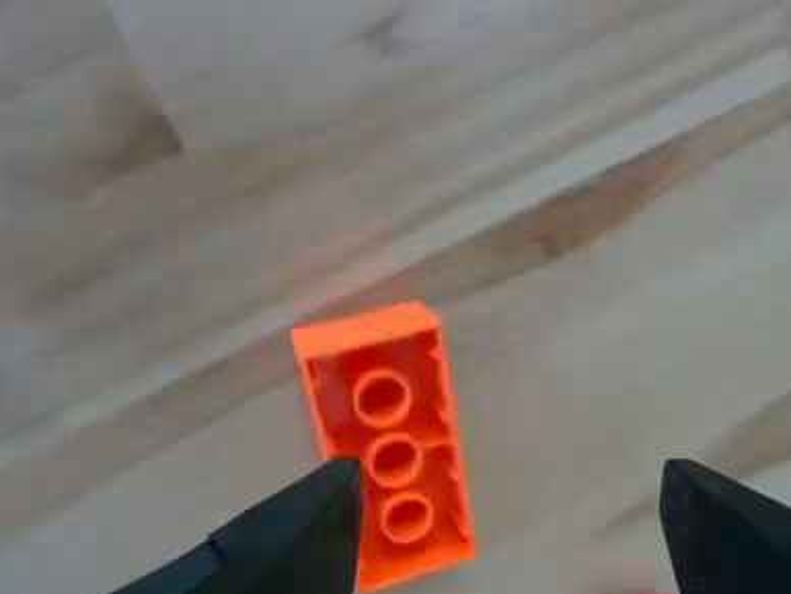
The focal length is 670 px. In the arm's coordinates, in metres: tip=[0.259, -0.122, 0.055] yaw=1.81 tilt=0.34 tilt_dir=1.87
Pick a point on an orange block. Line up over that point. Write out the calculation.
Orange block: pixel (372, 362)
Going straight down, the gripper lands at: (434, 392)
Gap right in the picture: about -0.013 m
Gap up in the picture: about 0.008 m
Picture right, in the arm's axes = (cos(yaw), sin(yaw)) = (cos(1.81), sin(1.81)) = (-0.237, 0.972)
Picture up, in the arm's axes = (-sin(yaw), cos(yaw)) = (-0.972, -0.237)
Move = gap right * picture right + gap up * picture up = -0.013 * (-0.237, 0.972) + 0.008 * (-0.972, -0.237) = (-0.005, -0.015) m
Goal = tip + move = (0.259, -0.122) + (-0.005, -0.015) = (0.254, -0.137) m
Distance to move = sqrt((-0.005)^2 + (-0.015)^2) = 0.016 m
Lined up before moving (within 0.02 m)? 0.016 < 0.02, so yes
